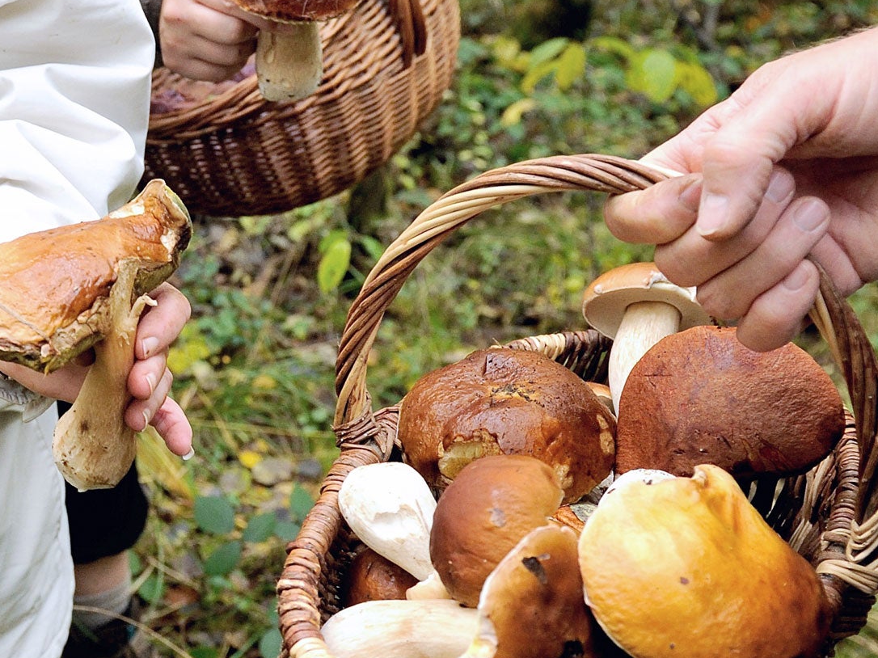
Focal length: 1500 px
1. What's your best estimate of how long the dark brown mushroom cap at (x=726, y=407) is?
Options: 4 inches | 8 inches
4 inches
